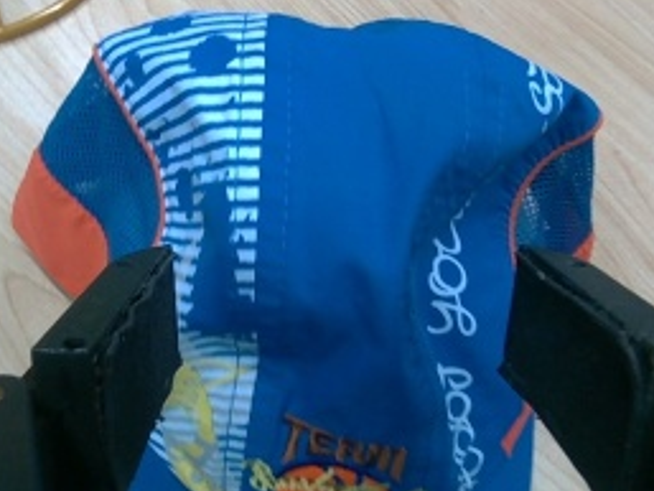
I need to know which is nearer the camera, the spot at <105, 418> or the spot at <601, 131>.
spot at <105, 418>
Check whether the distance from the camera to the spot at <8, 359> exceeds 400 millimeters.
no
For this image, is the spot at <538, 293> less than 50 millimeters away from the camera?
no
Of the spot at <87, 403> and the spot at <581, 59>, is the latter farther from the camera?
yes
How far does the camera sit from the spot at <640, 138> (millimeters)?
260
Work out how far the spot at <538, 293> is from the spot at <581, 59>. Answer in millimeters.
217
